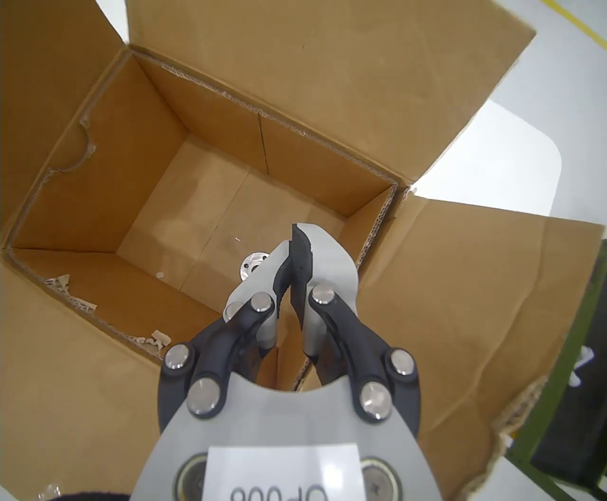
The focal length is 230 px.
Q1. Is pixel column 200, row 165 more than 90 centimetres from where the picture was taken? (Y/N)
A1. N.

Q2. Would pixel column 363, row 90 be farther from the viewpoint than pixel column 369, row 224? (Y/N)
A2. N.

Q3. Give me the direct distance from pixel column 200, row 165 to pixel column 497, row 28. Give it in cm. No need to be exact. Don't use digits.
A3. Thirty-six centimetres.

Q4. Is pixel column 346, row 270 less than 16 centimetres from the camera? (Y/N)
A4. Y.

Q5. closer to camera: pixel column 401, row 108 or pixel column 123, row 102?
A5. Pixel column 401, row 108.

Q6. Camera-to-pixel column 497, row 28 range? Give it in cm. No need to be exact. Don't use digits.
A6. Eleven centimetres.

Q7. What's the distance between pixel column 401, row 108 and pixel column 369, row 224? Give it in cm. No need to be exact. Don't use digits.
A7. Ten centimetres.

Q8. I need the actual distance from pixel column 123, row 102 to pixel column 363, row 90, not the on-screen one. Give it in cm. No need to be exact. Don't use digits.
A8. Twenty-four centimetres.

